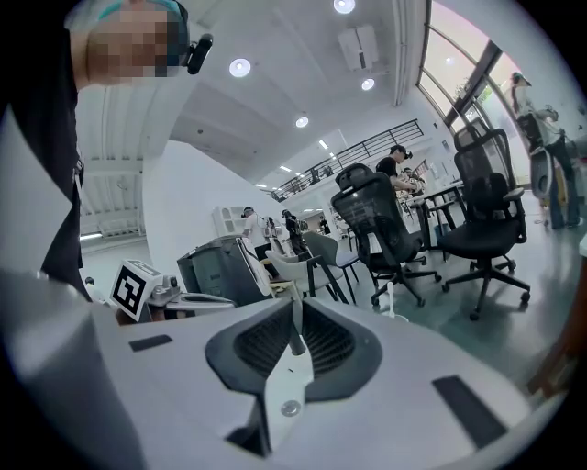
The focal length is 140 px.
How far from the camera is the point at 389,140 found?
14.558 feet

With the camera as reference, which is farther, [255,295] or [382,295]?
[255,295]

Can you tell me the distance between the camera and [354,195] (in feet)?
3.07

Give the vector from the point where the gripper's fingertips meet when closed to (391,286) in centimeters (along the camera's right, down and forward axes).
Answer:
(21.2, 6.9, 15.2)

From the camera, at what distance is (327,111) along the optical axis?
4799mm

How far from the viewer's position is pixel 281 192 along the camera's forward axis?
23.656ft

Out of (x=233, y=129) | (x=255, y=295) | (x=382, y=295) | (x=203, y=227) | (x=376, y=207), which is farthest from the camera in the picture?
(x=233, y=129)

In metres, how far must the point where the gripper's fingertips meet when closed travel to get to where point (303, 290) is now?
0.97

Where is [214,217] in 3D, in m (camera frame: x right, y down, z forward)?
(-1.756, -0.303, 2.640)

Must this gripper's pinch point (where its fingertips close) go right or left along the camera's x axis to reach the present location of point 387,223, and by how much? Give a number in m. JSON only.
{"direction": "right", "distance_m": 0.637}

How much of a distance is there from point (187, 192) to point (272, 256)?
8.201 ft

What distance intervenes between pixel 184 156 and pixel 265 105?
392.0 centimetres

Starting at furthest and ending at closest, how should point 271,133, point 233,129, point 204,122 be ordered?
point 271,133 > point 233,129 > point 204,122

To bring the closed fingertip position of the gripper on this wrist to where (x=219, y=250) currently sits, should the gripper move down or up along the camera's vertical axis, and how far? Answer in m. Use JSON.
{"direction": "down", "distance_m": 0.130}

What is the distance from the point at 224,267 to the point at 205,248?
26.6 cm

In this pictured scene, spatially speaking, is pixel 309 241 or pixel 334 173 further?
pixel 334 173

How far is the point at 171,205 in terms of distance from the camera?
6.091 feet

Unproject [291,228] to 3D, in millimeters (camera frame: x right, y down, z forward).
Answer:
(-179, -93, 3738)

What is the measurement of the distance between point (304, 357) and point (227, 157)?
7.60 meters

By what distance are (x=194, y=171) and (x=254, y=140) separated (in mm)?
4293

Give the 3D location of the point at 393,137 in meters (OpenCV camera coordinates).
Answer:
(3.795, -3.763, 4.231)

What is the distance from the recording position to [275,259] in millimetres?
1010

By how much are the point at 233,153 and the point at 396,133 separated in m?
7.31

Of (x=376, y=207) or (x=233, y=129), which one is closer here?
(x=376, y=207)

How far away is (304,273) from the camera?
36.32 inches

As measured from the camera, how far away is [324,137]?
18.597 feet

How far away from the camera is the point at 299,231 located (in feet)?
12.00
